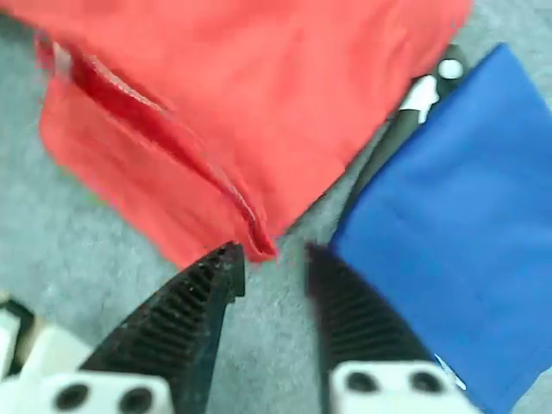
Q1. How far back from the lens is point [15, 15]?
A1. 16.3 cm

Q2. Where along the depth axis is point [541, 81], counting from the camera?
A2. 26.6 cm

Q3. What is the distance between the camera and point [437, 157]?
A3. 20.4 cm

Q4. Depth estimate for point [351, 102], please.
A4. 21.2 cm

